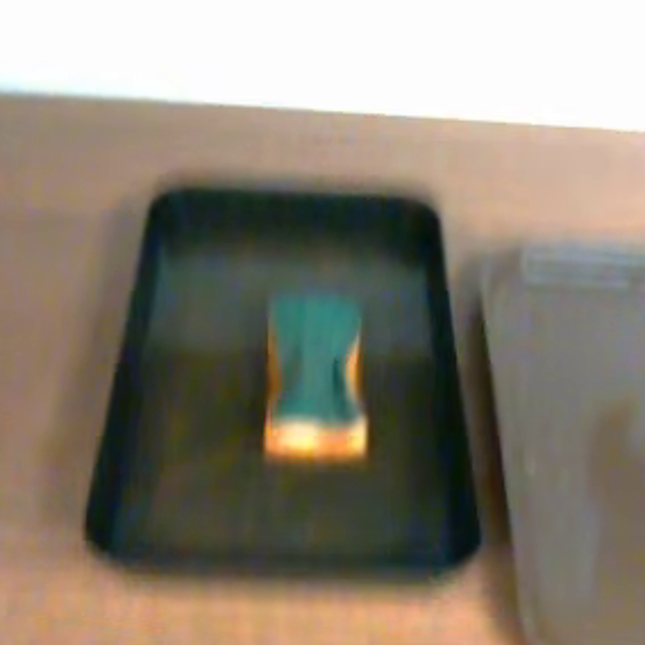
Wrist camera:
Give your best guess for how wide the black bin at (278, 528) is. No need to be exact. Use a full sentence.
Answer: The estimated width of the black bin at (278, 528) is 0.19m.
